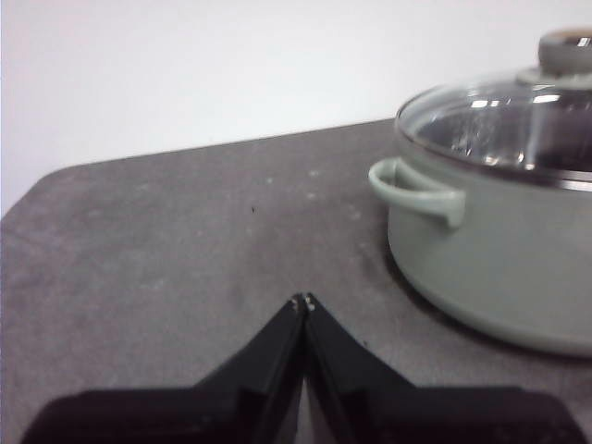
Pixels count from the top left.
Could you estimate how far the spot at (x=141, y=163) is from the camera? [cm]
~71.2 centimetres
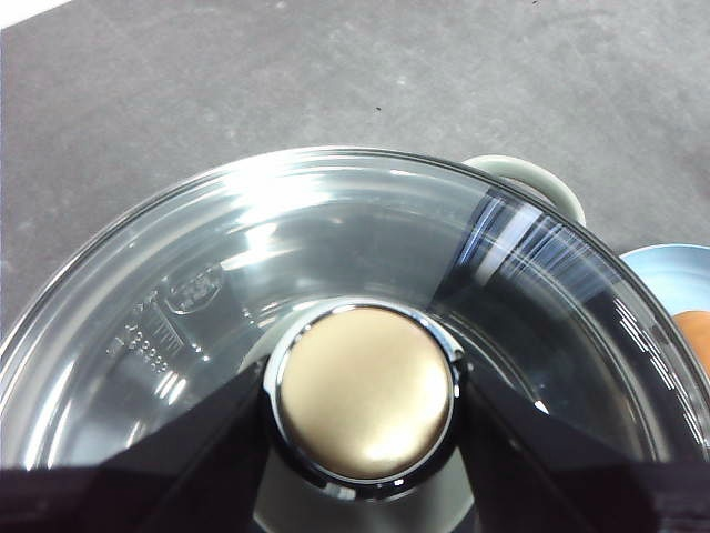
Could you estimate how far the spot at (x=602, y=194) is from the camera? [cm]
~39.2 centimetres
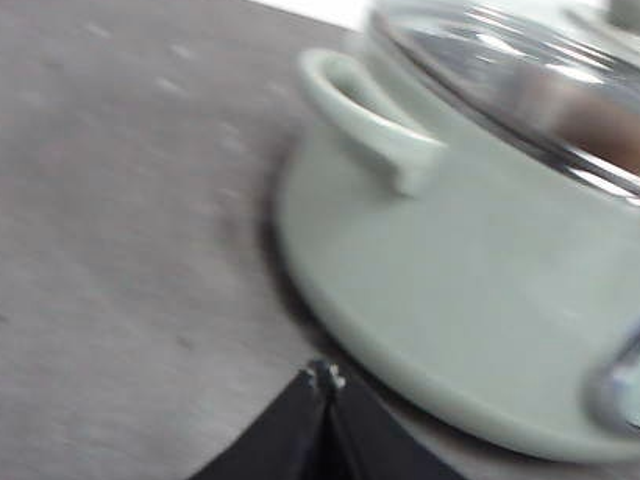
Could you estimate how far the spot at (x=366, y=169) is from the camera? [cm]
~28.3 centimetres
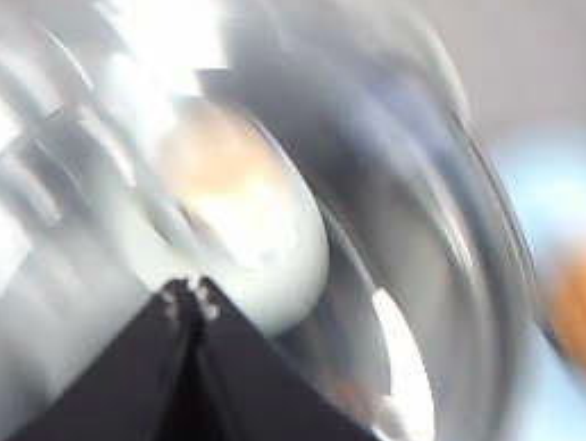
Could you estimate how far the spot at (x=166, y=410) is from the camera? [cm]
~10.3 centimetres
